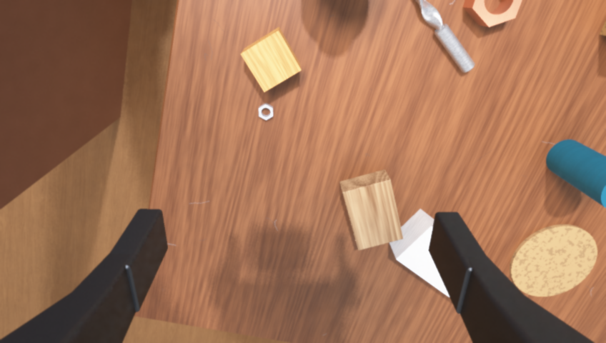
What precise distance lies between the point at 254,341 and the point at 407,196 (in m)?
1.120

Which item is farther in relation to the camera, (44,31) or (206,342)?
(206,342)

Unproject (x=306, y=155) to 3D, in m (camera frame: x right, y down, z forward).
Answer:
(0.004, -0.016, 0.405)

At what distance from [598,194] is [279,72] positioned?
0.289 metres

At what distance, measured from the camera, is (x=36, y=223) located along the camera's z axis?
115.5cm

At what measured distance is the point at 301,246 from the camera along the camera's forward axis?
448 mm

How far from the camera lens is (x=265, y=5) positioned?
0.348 meters

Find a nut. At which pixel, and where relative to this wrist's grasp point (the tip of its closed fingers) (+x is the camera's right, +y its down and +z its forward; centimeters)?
[264,116], offset (-3.5, -7.2, 24.0)

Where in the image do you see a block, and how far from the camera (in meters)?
(271, 59), 0.331 meters

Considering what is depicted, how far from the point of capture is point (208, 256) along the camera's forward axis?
448mm

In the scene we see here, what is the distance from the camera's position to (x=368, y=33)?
360 millimetres

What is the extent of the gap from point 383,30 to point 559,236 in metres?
0.304

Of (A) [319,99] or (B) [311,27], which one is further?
(A) [319,99]

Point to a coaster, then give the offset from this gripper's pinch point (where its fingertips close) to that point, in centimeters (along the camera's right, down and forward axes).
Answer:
(553,260), offset (28.6, 8.1, 32.4)

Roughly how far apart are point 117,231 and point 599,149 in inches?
45.13

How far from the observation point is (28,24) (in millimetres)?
564

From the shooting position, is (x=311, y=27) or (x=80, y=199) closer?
(x=311, y=27)

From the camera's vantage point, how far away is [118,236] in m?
1.184

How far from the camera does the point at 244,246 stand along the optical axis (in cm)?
44.5

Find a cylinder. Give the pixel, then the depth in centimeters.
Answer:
[579, 168], 37.1 centimeters

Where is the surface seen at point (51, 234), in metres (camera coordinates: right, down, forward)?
(-0.721, 0.181, 1.172)
